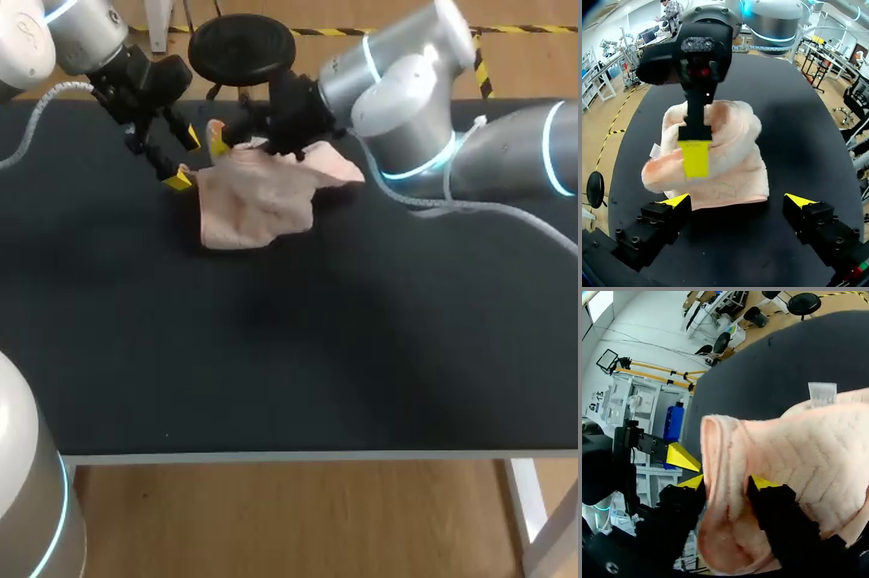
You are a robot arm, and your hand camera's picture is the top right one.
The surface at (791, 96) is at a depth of 0.364 meters.
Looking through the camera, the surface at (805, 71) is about 2.172 meters away.
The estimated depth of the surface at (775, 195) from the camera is 0.207 meters.
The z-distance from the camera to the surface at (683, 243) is 0.160 meters.
